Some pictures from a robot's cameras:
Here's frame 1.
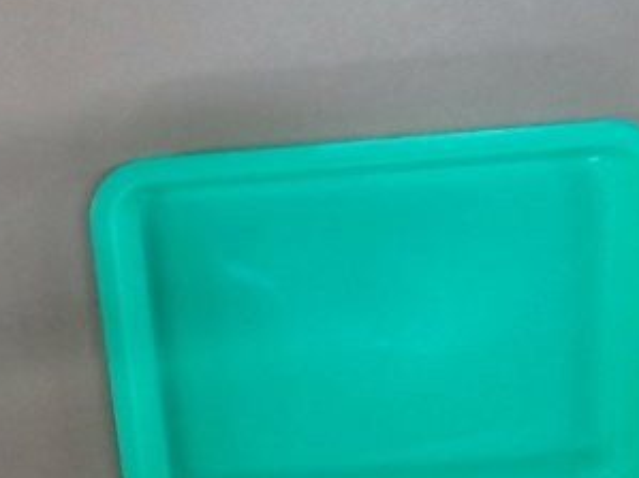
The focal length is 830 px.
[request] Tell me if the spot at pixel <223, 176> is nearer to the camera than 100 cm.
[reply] yep
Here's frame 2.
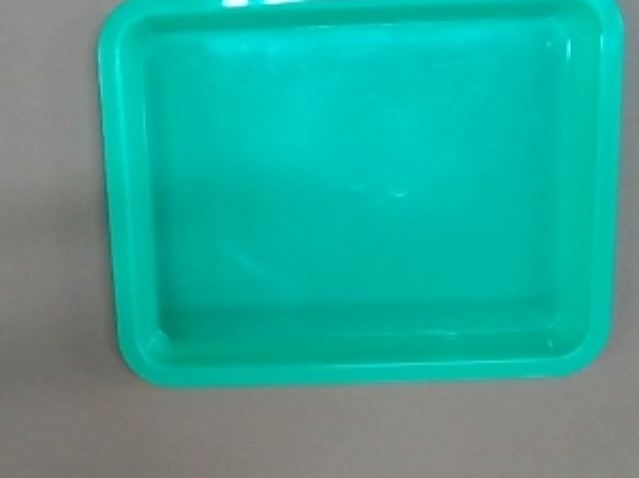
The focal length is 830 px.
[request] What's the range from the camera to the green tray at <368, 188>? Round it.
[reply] about 57 cm
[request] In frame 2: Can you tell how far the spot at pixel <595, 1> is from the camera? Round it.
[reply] about 53 cm
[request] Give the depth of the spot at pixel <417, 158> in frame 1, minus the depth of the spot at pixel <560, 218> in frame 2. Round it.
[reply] -10 cm
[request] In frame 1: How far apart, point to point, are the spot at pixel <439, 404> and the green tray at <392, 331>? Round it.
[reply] about 6 cm
